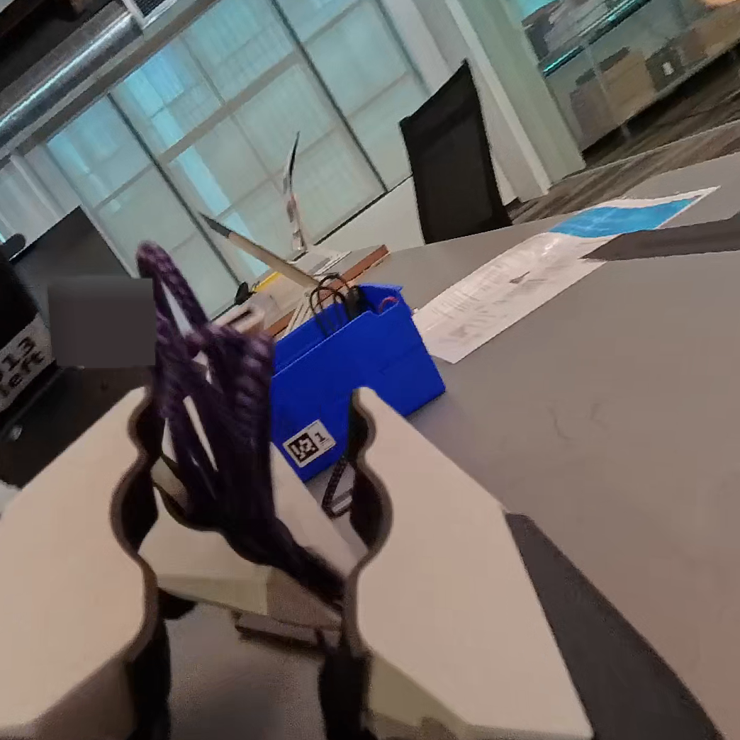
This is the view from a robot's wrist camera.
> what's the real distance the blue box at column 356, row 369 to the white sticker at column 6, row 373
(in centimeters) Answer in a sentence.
It's about 33.9 centimetres.
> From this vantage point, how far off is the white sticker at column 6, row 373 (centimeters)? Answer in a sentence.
It's about 19.5 centimetres away.
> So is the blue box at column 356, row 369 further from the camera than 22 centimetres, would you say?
Yes.
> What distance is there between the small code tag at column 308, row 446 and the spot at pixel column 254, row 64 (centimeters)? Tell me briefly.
529.1 centimetres
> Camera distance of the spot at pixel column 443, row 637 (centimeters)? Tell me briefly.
Approximately 7.2 centimetres.
